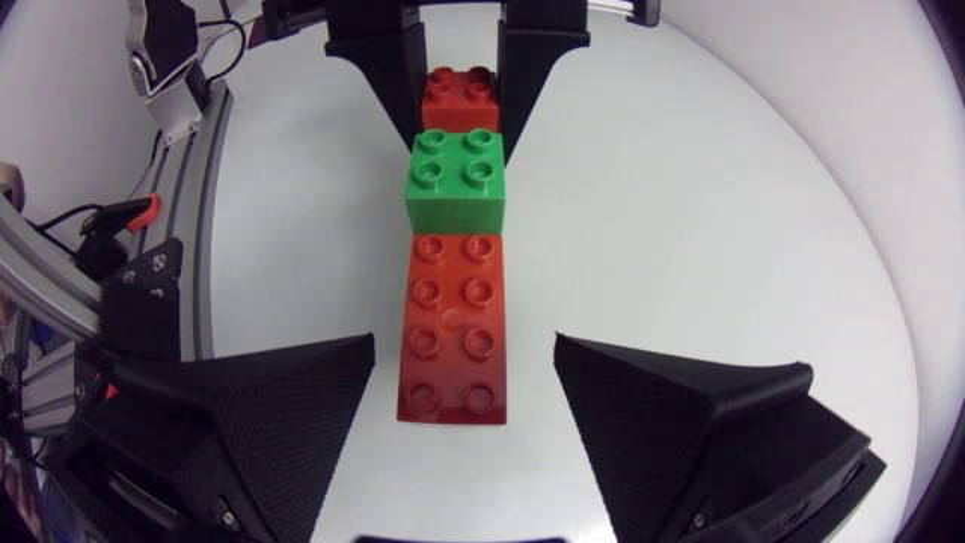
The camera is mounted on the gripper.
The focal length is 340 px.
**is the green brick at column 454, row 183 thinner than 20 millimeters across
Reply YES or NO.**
NO

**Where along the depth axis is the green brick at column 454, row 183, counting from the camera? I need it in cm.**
10.6

